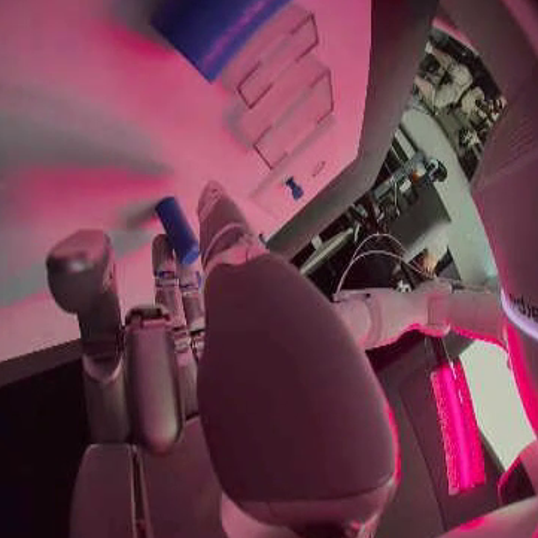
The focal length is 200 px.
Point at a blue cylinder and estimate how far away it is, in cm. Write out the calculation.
Location: (182, 240)
Endpoints: (162, 199), (193, 261)
Apparent size = √((193 - 162)² + (261 - 199)²) = 69 px
Physical size ≈ 4.2 cm
Distance from the camera = focal length · physical size / apparent size = 200 · 4.2 / 69 = 12.2 cm
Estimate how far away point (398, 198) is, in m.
1.179
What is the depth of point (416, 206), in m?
1.077
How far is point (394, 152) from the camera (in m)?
1.207
